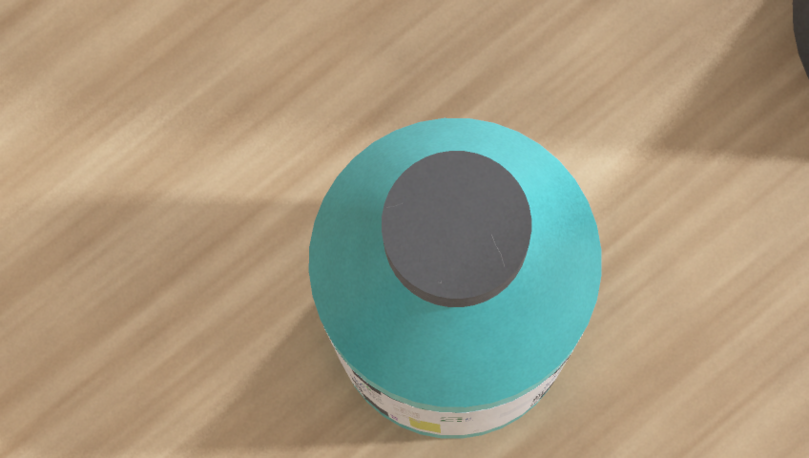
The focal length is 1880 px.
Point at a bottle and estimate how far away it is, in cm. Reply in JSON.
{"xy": [454, 274], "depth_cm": 37.3}
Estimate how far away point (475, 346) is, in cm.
39.9
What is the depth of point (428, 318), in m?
0.393
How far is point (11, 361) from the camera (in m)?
0.522
